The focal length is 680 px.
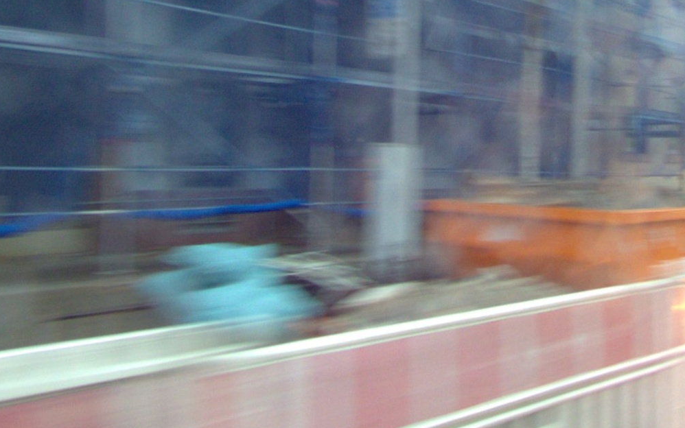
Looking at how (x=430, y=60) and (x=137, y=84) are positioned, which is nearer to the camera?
(x=137, y=84)

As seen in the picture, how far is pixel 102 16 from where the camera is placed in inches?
279

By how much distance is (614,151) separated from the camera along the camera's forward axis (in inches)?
621

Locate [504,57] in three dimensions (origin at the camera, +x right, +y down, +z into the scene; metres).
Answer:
(3.23, -3.00, 13.20)

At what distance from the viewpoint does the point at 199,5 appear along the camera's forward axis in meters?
7.69

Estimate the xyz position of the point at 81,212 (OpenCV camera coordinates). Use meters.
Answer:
(-3.16, -0.03, 8.58)

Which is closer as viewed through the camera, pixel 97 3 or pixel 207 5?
pixel 97 3

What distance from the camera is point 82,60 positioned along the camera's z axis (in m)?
7.71

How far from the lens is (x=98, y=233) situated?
893cm

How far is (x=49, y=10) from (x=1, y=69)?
904 millimetres

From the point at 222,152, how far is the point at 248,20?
1.54m

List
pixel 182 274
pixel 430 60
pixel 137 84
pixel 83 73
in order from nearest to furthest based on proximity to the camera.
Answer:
pixel 182 274 → pixel 83 73 → pixel 137 84 → pixel 430 60

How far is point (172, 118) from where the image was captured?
368 inches

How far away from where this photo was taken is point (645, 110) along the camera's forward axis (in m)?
13.5

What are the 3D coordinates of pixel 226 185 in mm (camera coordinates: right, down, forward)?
(-1654, -402, 9922)

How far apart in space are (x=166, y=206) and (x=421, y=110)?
474 cm

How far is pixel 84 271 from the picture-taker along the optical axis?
7928 mm

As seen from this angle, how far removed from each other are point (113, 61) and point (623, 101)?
12628 millimetres

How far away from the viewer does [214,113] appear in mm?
7895

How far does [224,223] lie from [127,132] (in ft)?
6.51

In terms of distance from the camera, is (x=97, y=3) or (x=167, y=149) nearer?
(x=97, y=3)

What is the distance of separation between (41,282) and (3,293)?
0.48 meters

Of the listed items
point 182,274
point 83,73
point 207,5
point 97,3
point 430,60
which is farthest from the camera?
point 430,60
